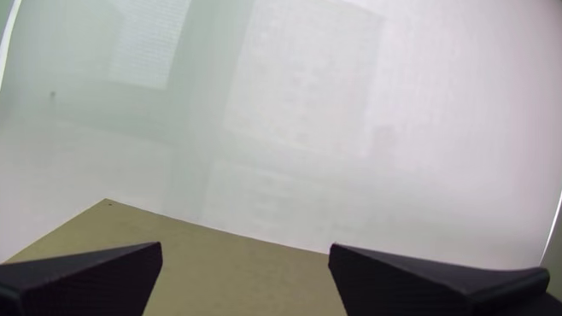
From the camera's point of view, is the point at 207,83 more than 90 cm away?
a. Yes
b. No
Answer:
b.
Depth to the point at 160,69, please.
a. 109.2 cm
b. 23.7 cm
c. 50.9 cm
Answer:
c.
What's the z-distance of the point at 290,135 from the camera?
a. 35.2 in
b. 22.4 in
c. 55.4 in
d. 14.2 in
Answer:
b.
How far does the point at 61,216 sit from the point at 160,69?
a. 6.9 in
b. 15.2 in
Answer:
b.
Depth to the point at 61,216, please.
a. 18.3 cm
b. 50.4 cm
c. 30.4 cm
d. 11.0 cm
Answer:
b.
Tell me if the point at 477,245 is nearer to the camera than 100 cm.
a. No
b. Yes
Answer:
b.
